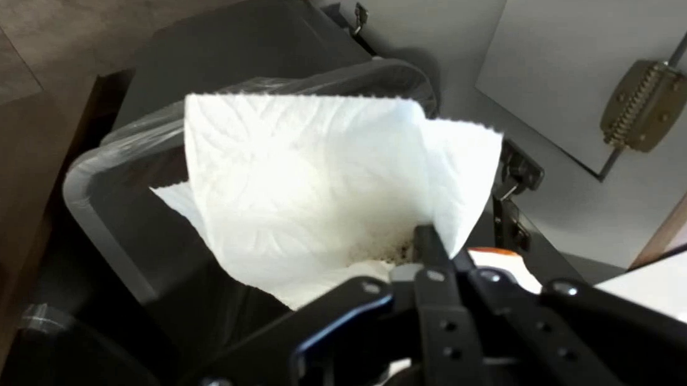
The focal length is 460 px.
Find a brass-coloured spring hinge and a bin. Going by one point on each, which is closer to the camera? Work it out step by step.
Brass-coloured spring hinge: pixel (646, 105), depth ≈ 27.7 cm
Bin: pixel (114, 248), depth ≈ 50.1 cm
Depths: 27.7 < 50.1
Answer: brass-coloured spring hinge
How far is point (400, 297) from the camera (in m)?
0.125
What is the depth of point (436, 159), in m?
0.161
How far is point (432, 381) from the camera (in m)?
0.079
